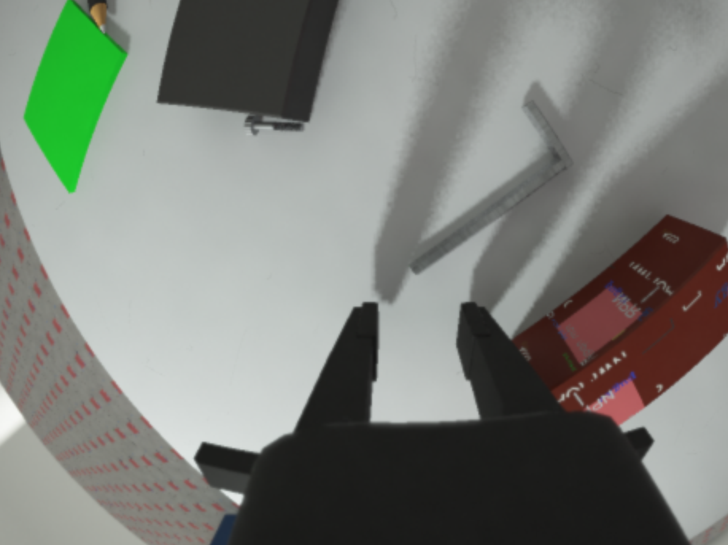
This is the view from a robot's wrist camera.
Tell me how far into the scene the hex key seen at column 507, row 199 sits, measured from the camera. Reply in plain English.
Depth: 0.099 m.
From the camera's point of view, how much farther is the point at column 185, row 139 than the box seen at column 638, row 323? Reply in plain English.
Around 0.039 m deeper.
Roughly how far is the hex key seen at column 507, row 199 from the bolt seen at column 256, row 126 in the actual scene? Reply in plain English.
Just about 0.085 m.
